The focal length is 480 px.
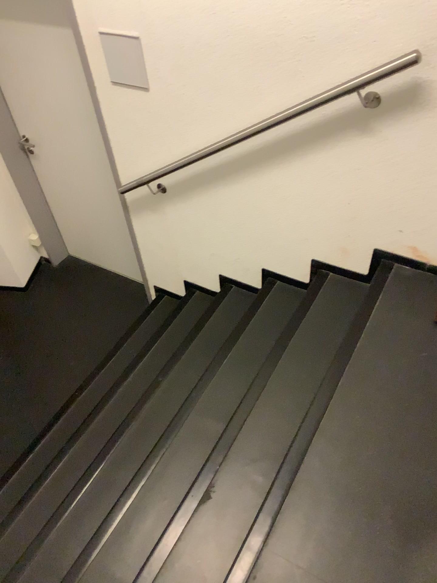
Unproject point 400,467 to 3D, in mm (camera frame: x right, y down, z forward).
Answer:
(553, 548, 1458)

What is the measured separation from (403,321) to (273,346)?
56cm

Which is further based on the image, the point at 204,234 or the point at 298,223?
the point at 204,234

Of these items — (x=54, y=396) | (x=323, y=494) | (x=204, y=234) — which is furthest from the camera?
(x=54, y=396)

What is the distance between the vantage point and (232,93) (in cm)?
190

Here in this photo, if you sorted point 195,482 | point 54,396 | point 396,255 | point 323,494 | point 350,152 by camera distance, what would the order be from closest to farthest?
point 323,494
point 195,482
point 350,152
point 396,255
point 54,396

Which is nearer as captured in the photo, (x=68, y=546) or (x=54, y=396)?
(x=68, y=546)

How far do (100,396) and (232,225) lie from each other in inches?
46.2

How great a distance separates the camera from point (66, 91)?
101 inches

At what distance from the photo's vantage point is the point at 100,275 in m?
3.64

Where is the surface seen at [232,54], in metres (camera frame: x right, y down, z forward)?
(0.05, -0.85, 1.79)

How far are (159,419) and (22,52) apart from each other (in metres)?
2.03

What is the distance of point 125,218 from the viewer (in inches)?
112

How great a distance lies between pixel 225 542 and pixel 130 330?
179 centimetres

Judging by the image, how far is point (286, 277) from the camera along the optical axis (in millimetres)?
2475

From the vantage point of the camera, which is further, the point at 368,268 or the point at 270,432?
the point at 368,268

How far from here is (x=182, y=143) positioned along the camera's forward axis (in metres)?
2.23

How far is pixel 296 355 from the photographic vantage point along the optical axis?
1.97 meters

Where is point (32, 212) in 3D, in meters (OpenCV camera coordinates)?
(-1.30, -0.52, 3.39)

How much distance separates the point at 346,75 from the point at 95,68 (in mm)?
1152

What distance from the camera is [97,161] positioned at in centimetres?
285

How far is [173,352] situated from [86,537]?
3.22 feet

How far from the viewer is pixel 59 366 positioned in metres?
3.05
